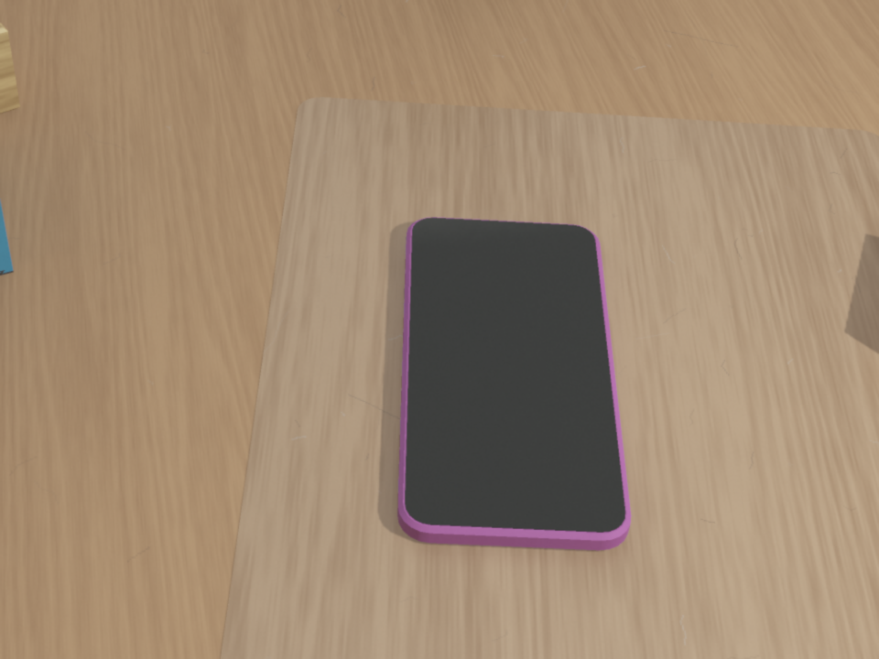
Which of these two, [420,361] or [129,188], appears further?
[129,188]

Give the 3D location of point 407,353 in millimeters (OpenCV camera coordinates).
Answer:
(-11, 8, 515)

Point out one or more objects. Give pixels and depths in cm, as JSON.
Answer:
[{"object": "phone", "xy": [509, 389], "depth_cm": 50.6}]

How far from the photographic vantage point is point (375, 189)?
592mm

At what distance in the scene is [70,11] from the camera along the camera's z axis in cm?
67.2

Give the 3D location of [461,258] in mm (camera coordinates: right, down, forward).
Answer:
(8, -27, 553)

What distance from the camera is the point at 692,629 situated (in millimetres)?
449

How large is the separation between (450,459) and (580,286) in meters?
0.100

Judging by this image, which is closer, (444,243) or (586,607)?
(586,607)

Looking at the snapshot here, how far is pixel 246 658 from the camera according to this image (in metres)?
0.432

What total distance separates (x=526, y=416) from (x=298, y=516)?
85 mm

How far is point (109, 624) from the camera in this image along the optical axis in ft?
1.435

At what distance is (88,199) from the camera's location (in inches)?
22.71

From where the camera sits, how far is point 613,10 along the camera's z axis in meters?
0.702

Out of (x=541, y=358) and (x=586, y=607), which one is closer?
(x=586, y=607)

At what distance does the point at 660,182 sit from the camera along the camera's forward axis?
0.608m

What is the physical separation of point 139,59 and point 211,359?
0.189m

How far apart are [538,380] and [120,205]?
0.184 meters
